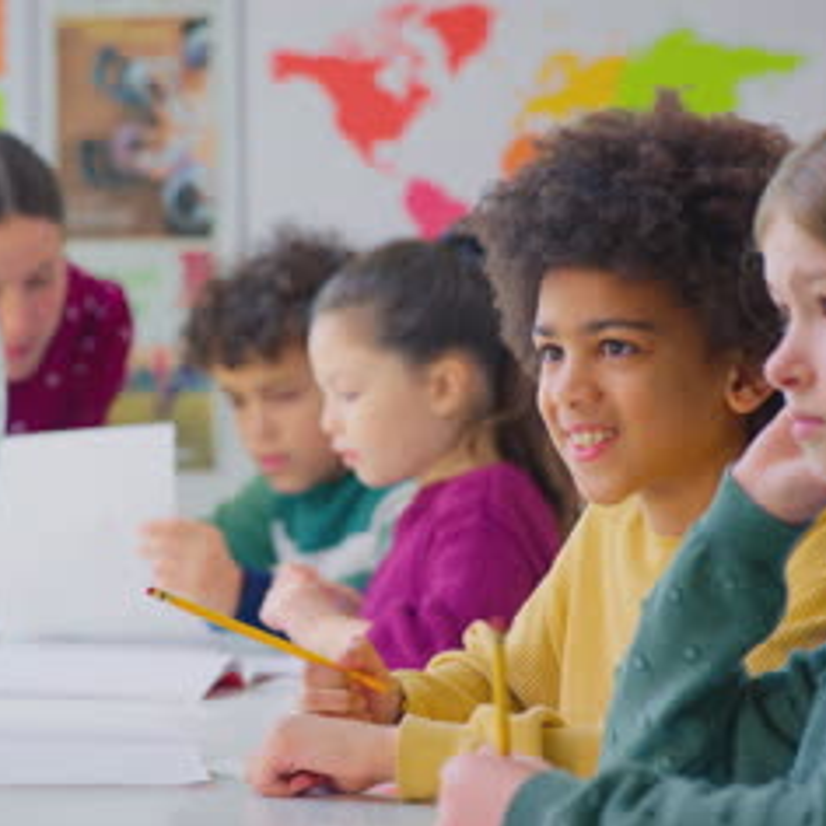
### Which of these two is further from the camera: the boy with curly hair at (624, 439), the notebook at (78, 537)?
The notebook

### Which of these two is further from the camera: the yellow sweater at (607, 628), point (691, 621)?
The yellow sweater at (607, 628)

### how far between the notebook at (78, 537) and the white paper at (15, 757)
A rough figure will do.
Roughly 104 centimeters

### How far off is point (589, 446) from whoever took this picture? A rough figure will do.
Roughly 235 centimeters

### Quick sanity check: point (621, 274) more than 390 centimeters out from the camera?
No

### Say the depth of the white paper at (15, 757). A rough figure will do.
Roughly 223 centimeters

